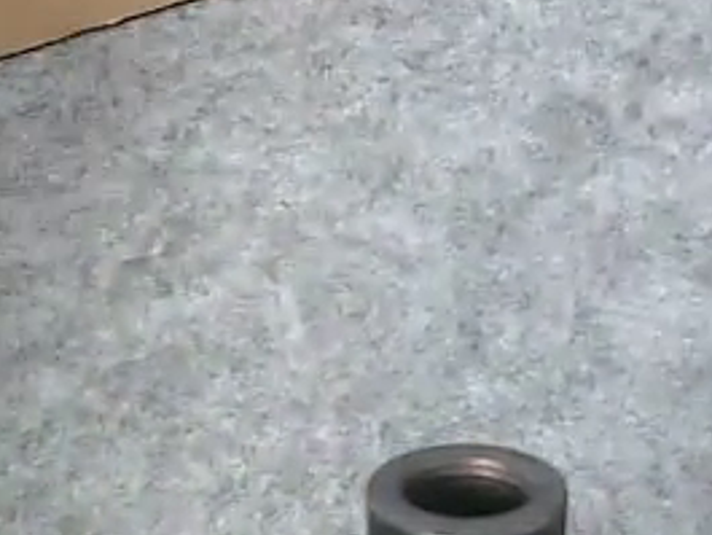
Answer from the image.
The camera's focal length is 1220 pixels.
The point at [173, 68] and the point at [253, 528] differ in depth, and the closer of them is the point at [253, 528].
The distance between the lens and the point at [22, 509] is 251 mm.
The distance from the camera to the point at [106, 453] is 252 mm.
From the lens, the point at [546, 52] is about 273 mm away.
